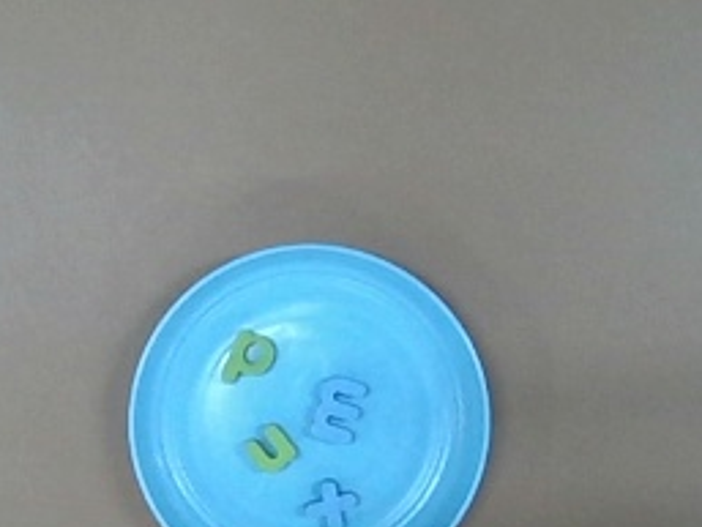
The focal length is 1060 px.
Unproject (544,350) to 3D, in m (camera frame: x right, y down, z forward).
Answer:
(0.109, 0.051, 0.618)

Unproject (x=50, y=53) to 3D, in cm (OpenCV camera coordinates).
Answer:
(-17.1, -11.8, 60.3)

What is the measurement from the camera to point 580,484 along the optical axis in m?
0.62

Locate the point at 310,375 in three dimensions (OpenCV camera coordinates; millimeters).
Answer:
(-24, 65, 603)

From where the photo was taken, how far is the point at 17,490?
0.59 metres

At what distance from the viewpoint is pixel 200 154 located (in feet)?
1.99

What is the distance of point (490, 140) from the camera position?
0.62 meters

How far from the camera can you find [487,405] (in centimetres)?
58.8

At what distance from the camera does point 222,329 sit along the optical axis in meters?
0.60

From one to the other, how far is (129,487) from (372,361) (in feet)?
0.52

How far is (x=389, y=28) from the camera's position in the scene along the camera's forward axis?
618 millimetres

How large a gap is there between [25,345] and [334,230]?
189 millimetres

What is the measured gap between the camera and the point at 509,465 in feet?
2.02

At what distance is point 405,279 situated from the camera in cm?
58.8
